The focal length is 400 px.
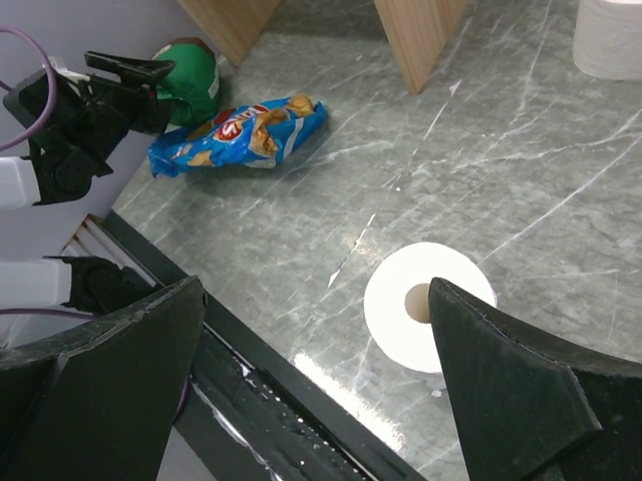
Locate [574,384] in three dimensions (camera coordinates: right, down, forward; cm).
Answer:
(3.8, 2.2, 6.0)

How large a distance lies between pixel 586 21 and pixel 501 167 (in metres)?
0.169

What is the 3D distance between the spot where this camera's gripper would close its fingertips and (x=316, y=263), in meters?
0.366

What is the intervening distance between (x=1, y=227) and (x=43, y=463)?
2.606ft

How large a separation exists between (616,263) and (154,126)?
62.1 centimetres

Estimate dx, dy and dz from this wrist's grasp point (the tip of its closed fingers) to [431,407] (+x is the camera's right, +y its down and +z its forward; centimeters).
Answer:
(10.9, 15.1, 24.4)

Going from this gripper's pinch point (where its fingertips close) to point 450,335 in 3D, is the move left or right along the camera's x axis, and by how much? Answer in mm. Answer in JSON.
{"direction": "right", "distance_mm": 43}

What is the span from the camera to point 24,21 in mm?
585

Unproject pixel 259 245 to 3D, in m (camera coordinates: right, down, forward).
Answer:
(-0.100, 0.009, 0.566)

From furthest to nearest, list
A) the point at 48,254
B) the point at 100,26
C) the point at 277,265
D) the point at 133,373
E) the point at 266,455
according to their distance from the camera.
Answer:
the point at 48,254
the point at 100,26
the point at 277,265
the point at 266,455
the point at 133,373

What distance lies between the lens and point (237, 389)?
0.493 meters

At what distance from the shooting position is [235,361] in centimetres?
51.2

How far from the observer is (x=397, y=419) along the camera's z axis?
40.3 cm

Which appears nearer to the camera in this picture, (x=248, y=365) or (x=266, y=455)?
(x=266, y=455)

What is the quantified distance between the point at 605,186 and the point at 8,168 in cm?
64.1

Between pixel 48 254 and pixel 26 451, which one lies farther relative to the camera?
pixel 48 254

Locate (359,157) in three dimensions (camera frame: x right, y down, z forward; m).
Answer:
(0.043, -0.113, 0.549)

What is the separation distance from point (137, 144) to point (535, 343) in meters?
0.847

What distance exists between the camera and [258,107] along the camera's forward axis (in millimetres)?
602

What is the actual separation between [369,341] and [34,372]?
403 millimetres

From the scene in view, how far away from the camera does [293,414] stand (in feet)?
1.482

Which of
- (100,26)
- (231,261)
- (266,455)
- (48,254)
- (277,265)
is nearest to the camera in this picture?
(266,455)

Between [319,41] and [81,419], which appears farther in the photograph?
[319,41]

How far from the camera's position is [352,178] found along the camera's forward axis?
541 mm

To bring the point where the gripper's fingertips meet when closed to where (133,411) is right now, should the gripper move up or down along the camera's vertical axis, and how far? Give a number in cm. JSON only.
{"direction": "down", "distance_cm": 2.5}

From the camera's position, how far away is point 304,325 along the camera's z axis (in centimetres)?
48.8

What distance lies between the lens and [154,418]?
0.109 m
